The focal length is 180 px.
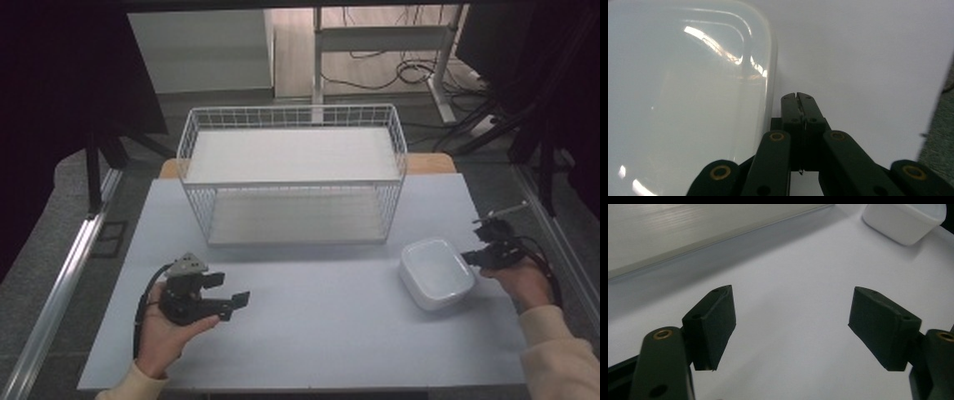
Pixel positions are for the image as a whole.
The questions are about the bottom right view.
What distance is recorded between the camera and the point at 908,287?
29.3 cm

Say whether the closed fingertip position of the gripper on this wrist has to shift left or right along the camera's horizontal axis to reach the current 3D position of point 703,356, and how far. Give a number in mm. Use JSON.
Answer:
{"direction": "left", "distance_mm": 39}

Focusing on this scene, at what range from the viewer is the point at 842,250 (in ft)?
0.98

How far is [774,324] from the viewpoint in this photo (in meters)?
0.20

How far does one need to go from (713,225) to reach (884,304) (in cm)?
23.1

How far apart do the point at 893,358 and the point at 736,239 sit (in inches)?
9.30

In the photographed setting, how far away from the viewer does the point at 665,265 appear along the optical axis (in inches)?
8.02

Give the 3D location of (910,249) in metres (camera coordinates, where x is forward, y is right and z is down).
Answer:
(0.353, 0.260, -0.106)

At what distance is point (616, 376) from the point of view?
63 mm

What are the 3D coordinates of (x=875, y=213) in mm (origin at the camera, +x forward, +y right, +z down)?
(336, 180, -170)

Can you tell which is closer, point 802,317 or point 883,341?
point 883,341

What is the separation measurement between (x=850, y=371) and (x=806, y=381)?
0.177 feet

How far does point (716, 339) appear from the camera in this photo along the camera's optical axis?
8.4 cm

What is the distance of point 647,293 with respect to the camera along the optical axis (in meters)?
0.18

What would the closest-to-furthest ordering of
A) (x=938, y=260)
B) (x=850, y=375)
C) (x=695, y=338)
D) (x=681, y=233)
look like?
(x=695, y=338), (x=850, y=375), (x=681, y=233), (x=938, y=260)

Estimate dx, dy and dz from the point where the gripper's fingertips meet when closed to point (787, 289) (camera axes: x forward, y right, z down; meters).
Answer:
(0.122, 0.004, -0.012)

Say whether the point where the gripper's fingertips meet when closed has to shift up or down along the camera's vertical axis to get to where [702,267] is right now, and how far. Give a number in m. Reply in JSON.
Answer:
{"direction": "up", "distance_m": 0.038}

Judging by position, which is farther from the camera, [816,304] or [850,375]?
[816,304]

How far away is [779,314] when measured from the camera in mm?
208

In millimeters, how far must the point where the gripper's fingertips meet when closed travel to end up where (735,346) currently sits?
100

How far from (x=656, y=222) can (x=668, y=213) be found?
0.02 meters

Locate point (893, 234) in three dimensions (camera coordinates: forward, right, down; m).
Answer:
(0.346, 0.222, -0.133)

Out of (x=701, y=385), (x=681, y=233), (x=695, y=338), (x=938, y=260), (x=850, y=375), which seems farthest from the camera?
(x=938, y=260)

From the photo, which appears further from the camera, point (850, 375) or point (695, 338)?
point (850, 375)

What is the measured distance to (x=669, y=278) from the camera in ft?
0.65

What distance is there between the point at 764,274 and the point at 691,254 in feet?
0.31

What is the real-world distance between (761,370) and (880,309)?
128mm
